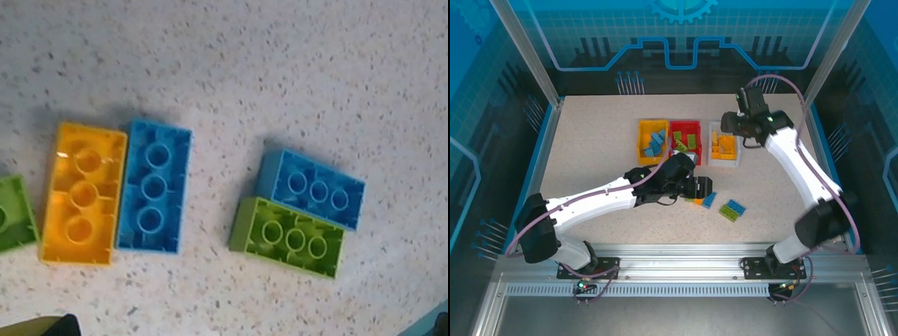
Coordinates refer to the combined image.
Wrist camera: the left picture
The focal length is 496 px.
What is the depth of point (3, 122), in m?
0.23
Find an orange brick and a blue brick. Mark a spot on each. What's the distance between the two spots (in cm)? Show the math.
Orange brick: pixel (84, 193), depth ≈ 22.9 cm
Blue brick: pixel (155, 185), depth ≈ 24.7 cm
Gap in the image plane ≈ 3.0 cm
Depth gap = 24.7 − 22.9 = 1.8 cm
Distance = √(gap in the image plane² + depth gap²) = √(3.0² + 1.8²) = 3.5 cm
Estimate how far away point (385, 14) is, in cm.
36.7
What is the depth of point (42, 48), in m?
0.24
